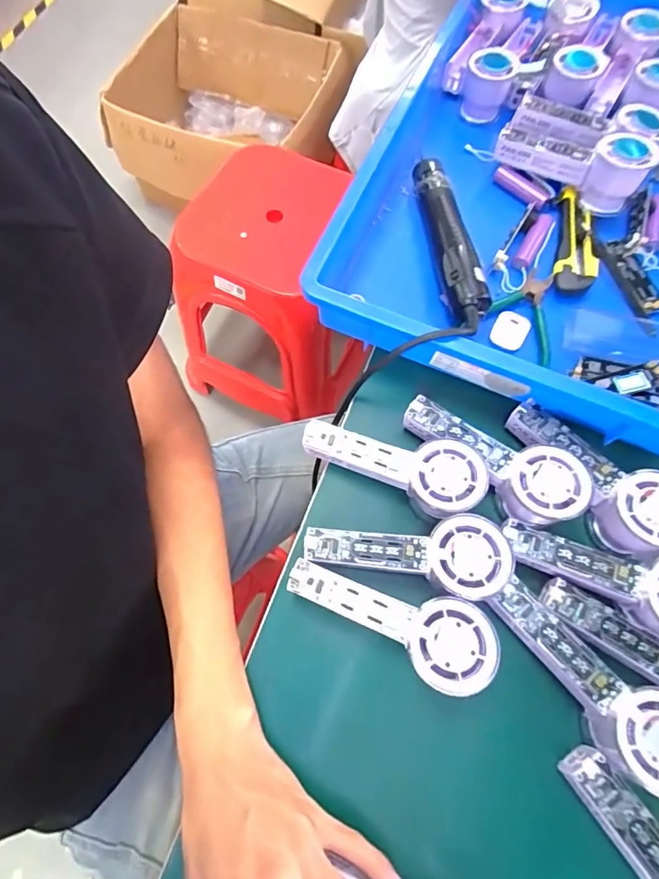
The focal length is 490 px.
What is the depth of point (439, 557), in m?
0.36
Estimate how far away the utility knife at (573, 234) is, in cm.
49.4
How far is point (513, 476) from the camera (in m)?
0.38
